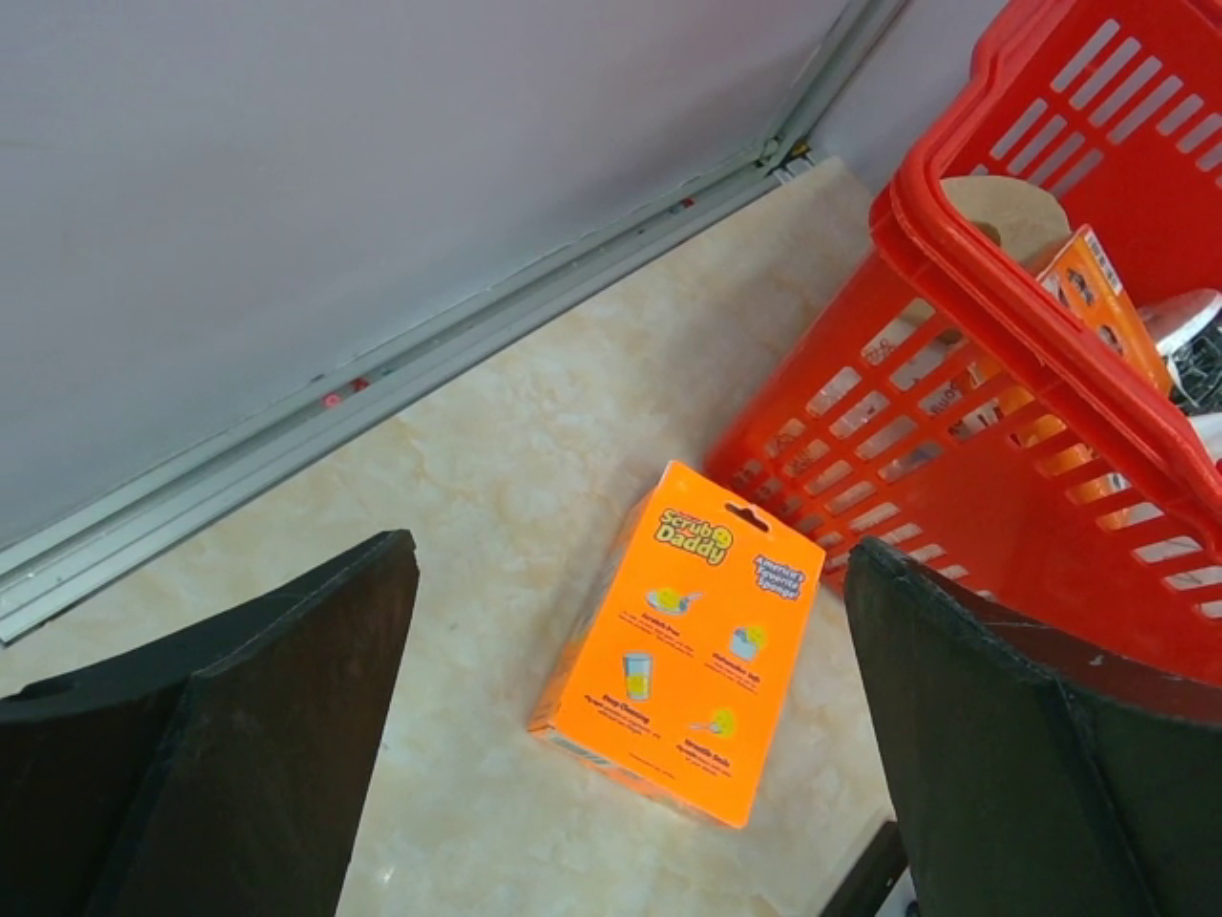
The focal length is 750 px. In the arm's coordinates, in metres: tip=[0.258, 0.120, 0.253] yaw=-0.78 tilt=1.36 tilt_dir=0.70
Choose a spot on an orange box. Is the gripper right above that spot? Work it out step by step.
Orange box: pixel (663, 692)
Where the gripper would land: (437, 713)
Gap right in the image ~ 0.095 m
Gap up in the image ~ 0.009 m
Image right, in the arm's axes = (cos(yaw), sin(yaw)) = (cos(-0.78), sin(-0.78)) = (0.711, -0.703)
Image up, in the arm's axes = (-sin(yaw), cos(yaw)) = (0.703, 0.711)
Move = gap right * image right + gap up * image up = 0.095 * (0.711, -0.703) + 0.009 * (0.703, 0.711) = (0.074, -0.060) m
New position = tip + move = (0.258, 0.120) + (0.074, -0.060) = (0.332, 0.060) m
Length of the move = sqrt(0.074**2 + (-0.060)**2) = 0.095 m
Lined up (within 0.02 m)? 0.095 >= 0.02, so no
